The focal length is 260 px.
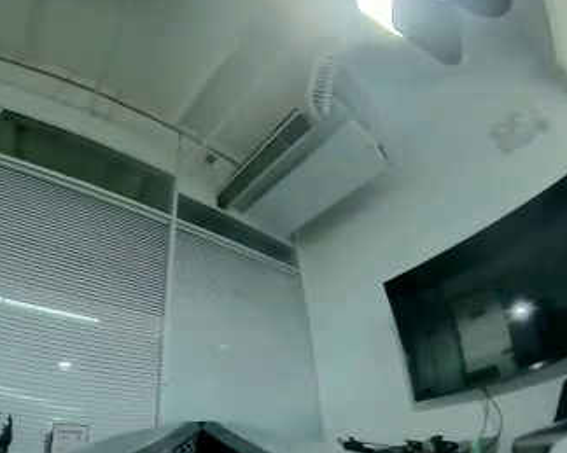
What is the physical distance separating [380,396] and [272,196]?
161.4cm

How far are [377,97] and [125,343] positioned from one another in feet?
8.408

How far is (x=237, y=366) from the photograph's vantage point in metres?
1.376

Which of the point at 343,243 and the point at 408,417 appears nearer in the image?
the point at 408,417

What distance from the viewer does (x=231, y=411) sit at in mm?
1180

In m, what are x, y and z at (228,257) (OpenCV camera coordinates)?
(-0.378, 0.215, 1.826)

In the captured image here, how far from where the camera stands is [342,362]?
1794 mm

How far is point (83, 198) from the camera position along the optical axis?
1.198 metres

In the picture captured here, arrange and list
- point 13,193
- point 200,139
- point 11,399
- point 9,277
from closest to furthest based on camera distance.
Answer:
point 11,399
point 9,277
point 13,193
point 200,139

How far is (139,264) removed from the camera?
1256mm

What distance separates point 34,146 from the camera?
1122mm

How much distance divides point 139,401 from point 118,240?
854mm

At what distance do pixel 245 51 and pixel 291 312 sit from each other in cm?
200.3

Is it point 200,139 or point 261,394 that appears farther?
point 200,139

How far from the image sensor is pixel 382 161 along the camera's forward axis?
78.39 inches

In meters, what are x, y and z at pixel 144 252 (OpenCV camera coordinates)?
(-0.762, 0.124, 1.327)

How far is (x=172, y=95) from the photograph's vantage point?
202.5 cm

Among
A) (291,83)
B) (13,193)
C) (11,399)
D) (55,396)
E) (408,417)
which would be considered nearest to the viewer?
(11,399)

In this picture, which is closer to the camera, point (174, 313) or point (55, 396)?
point (55, 396)

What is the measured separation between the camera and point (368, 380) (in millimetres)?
1617

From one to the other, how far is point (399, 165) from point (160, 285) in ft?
6.641

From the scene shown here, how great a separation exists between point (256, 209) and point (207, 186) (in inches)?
17.30

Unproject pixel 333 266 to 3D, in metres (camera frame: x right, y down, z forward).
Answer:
(0.418, 0.323, 2.249)
